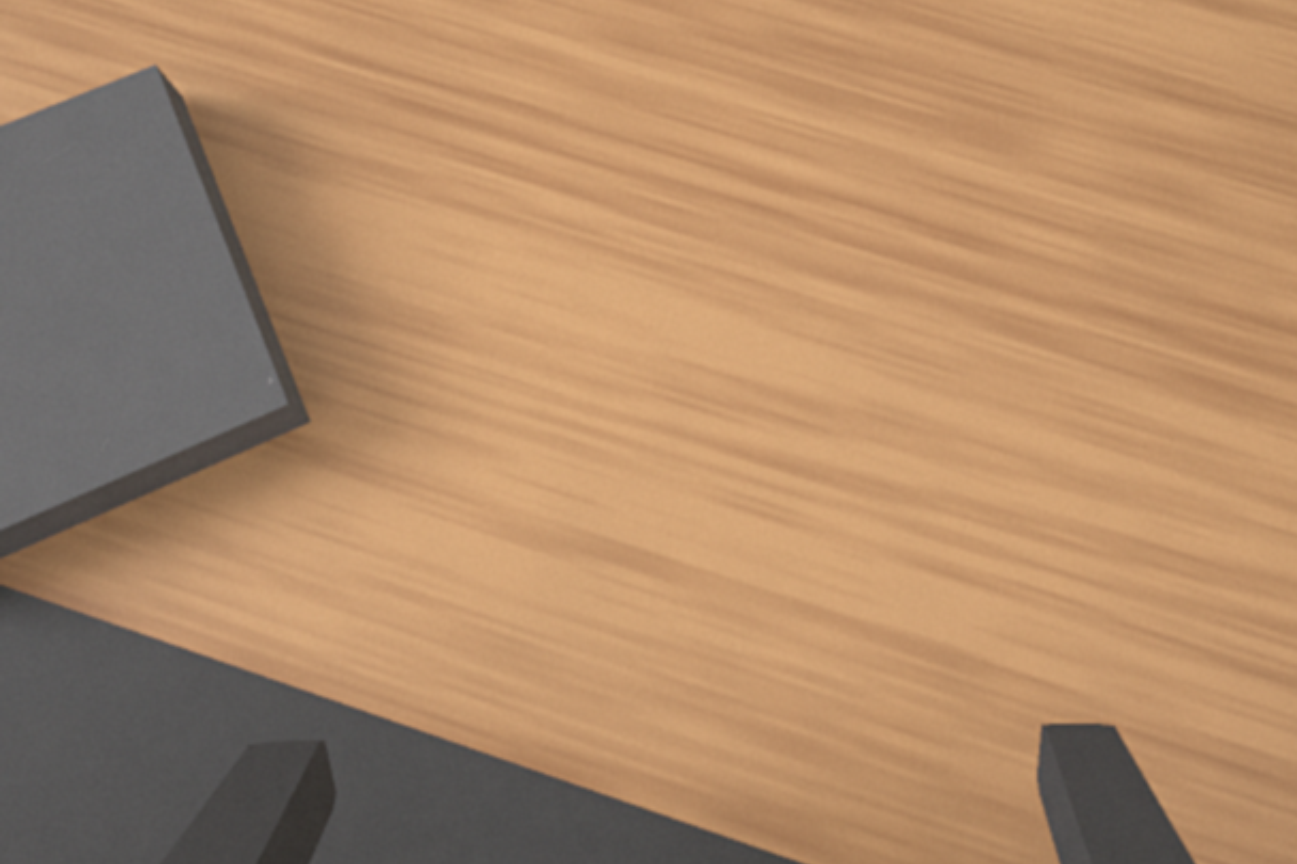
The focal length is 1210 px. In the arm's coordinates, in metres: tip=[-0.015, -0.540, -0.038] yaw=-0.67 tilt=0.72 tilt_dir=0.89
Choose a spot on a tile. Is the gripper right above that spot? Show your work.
Tile: at (122, 312)
Spot straight below the gripper: (697, 762)
Gap right in the picture ≈ -0.074 m
Gap up in the picture ≈ 0.058 m
Picture right, in the arm's axes = (cos(yaw), sin(yaw)) = (cos(-0.67), sin(-0.67)) = (0.784, -0.621)
Picture up, in the arm's axes = (-sin(yaw), cos(yaw)) = (0.621, 0.784)
Move = gap right * picture right + gap up * picture up = -0.074 * (0.784, -0.621) + 0.058 * (0.621, 0.784) = (-0.022, 0.091) m
Target = tip + move = (-0.015, -0.540) + (-0.022, 0.091) = (-0.037, -0.449) m
Distance to move = sqrt((-0.022)^2 + 0.091^2) = 0.094 m
Lined up (within 0.02 m)? 0.094 >= 0.02, so no
